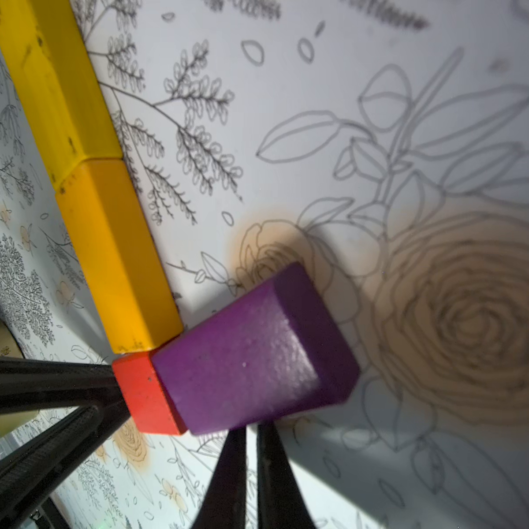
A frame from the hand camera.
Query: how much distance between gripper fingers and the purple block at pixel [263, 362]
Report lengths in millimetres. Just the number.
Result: 39
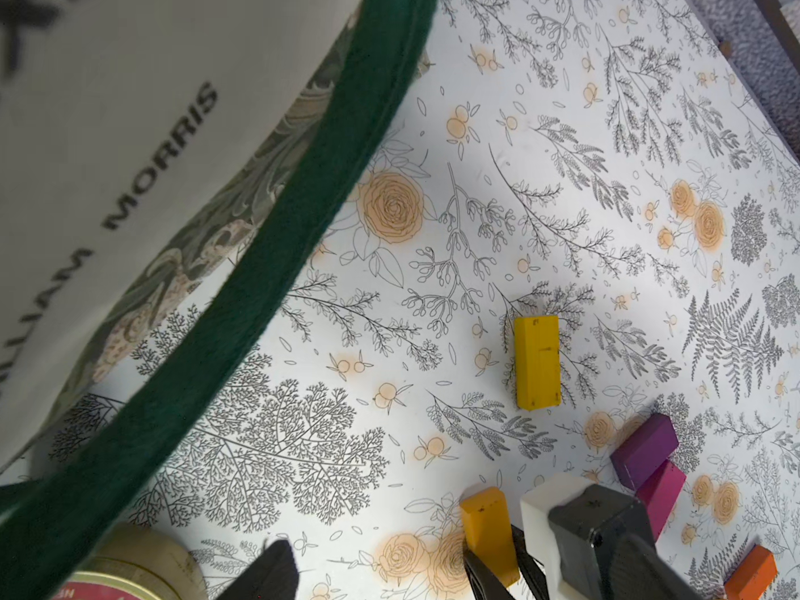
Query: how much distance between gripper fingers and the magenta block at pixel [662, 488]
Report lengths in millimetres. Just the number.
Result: 289
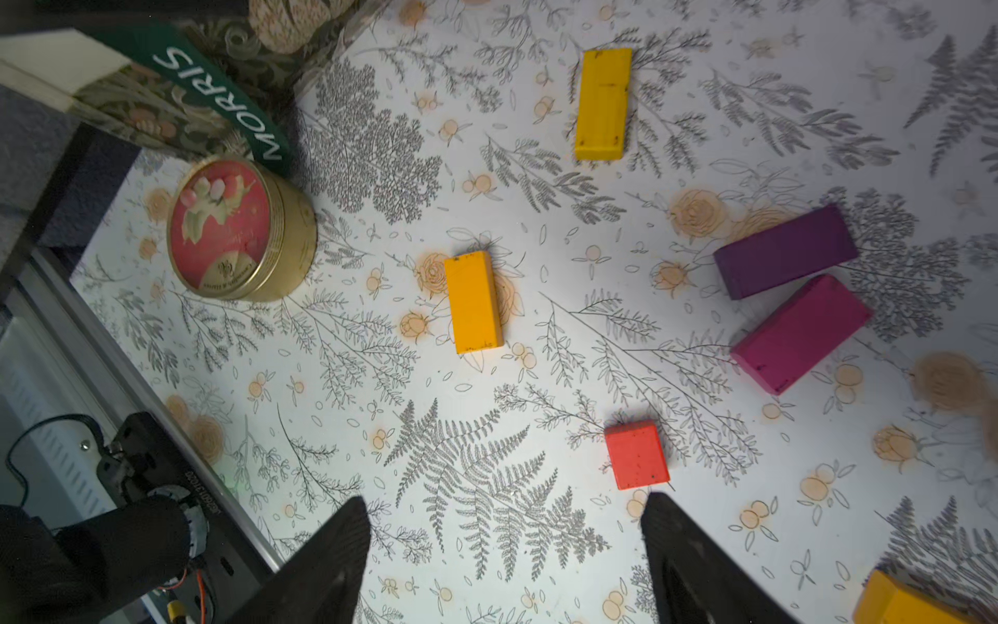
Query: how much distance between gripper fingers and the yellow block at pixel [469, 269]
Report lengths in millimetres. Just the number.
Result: 160
